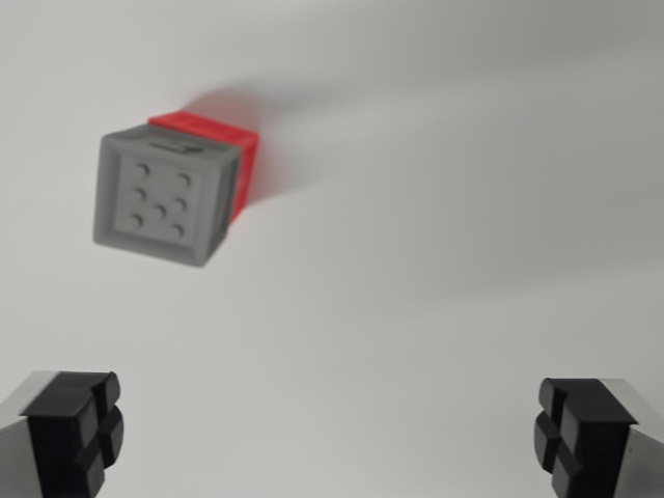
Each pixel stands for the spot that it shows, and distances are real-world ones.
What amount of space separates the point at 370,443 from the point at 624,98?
12.03 inches

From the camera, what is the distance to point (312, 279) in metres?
0.376

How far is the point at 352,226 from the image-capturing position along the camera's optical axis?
1.192ft

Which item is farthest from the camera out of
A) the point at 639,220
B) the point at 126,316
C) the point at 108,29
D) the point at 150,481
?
the point at 150,481

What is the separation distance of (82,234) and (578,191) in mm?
341

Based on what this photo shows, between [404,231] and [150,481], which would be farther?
[150,481]

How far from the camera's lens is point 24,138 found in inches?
13.75

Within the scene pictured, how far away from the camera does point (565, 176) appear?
1.146 ft

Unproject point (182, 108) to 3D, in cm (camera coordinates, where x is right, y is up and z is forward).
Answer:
(-10.3, 9.2, 34.0)

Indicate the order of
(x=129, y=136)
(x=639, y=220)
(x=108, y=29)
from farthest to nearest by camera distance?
1. (x=639, y=220)
2. (x=108, y=29)
3. (x=129, y=136)

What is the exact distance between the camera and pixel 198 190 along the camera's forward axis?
0.253 metres

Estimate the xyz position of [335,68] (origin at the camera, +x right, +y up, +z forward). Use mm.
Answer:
(-3, 114, 331)

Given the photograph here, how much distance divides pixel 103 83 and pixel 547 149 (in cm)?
28.8

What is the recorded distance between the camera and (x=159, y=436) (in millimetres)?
422

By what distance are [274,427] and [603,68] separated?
0.344 m

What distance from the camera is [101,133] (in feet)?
1.138

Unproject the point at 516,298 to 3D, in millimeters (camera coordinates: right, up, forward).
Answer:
(125, -34, 377)

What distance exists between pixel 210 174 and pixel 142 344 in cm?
20.1

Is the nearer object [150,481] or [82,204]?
[82,204]

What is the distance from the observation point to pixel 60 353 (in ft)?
1.316

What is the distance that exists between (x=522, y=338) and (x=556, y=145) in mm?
140

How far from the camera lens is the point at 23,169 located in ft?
1.169

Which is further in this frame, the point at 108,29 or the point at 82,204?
the point at 82,204
